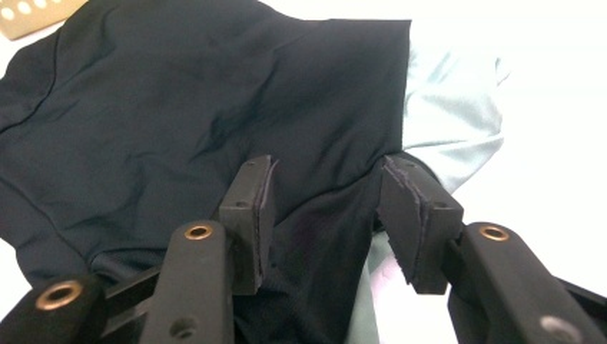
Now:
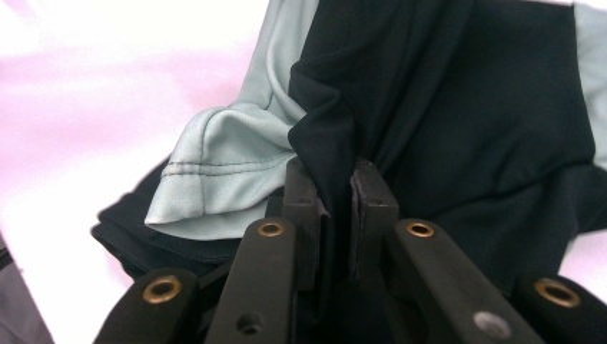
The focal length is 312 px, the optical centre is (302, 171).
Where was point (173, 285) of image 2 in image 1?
on the gripper
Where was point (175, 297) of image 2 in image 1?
on the gripper
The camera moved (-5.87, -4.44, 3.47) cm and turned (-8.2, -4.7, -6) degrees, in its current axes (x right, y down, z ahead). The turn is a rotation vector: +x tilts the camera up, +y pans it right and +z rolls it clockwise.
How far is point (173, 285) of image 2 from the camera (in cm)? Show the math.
Match in image 1: it moves with the camera, so can't triangulate
Estimated depth ≈ 5.8 cm
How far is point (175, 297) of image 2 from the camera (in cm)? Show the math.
Match in image 1: it moves with the camera, so can't triangulate
Estimated depth ≈ 5.5 cm
